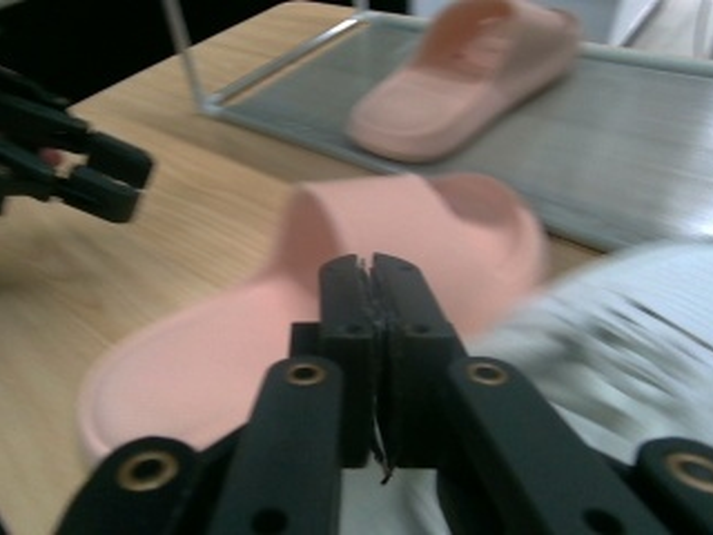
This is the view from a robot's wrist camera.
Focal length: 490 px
The surface at (553, 241) vs the pink slipper located at (221, 344), which is nearer the lens? -> pink slipper located at (221, 344)
what is distance of the surface at (248, 290) to the camera
Use m. Leave out the unit. -> 0.256
what is distance between the surface at (248, 290) and the pink slipper located at (221, 344)
Use m. Leave out the unit. -> 0.034
closer one? the surface at (446, 152) / the surface at (533, 259) -> surface at (533, 259)
How far apart, point to point, are the surface at (533, 259) and the surface at (192, 346) (m)? Leave out the unit. -> 0.176
How far is the surface at (658, 259) from me, looking through this camera (m)? Leave out the unit. -> 0.217
